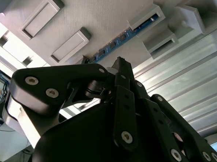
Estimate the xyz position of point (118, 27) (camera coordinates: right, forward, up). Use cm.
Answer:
(1.2, 17.9, 6.7)

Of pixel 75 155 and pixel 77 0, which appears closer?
pixel 75 155

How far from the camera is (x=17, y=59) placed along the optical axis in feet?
0.70

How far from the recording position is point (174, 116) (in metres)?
0.10

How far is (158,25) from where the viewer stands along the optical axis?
0.18 metres

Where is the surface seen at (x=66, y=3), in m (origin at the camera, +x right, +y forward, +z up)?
(-0.048, 0.165, 0.090)

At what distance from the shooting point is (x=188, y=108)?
266 mm

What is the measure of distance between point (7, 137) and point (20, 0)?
167.6 cm

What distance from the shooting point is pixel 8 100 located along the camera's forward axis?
0.272 ft

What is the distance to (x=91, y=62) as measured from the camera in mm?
190

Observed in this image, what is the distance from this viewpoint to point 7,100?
0.274 ft

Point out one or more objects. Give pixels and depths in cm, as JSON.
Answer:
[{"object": "grey holder tray", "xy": [103, 13], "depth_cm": 17.0}]

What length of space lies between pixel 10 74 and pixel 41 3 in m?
0.13

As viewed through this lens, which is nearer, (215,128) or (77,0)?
(77,0)

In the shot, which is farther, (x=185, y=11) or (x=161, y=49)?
(x=161, y=49)

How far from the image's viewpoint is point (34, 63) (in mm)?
218

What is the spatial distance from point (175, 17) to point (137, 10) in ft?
0.16

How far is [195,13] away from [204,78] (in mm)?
131
